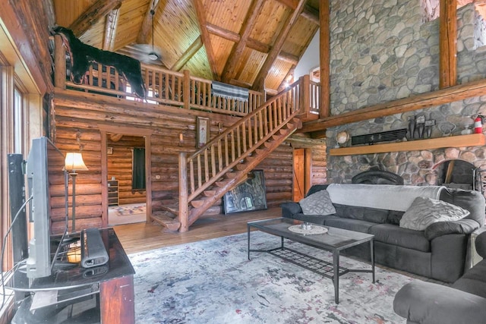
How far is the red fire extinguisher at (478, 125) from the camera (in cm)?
376.0
